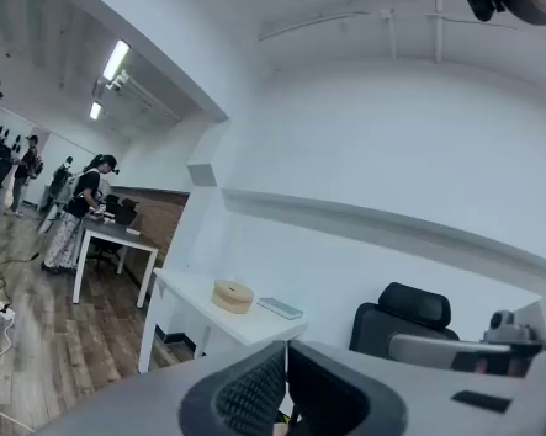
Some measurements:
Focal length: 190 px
Which is nearest the camera out of the point near (234, 294) and the point at (269, 141)?
Answer: point near (234, 294)
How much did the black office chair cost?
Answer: The photo can't show what the chair cost, so I can't tell.
I want to know how far the point at (146, 298) is from the camera. Give it in metres. Just the number.
Answer: 1.96
Compute the depth of the point at (210, 129) in camera coordinates. Give it in metres. Just the number.
Answer: 1.78
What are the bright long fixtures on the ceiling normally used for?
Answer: They are normally used to light the room.
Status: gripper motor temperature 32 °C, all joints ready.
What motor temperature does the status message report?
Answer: 32 °C
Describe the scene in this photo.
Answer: It's a tilted, wide-angle view of a white-walled room with a wood-look floor, with dark gripper fingers at the bottom edge. A round tan object and a flat pale item lie on a white table, with a black chair to the right. On the left, people stand in the background, one of them at a desk.
Looking at this photo, what's the depth of the point at (245, 144), in metres? Just the number.
Answer: 1.68
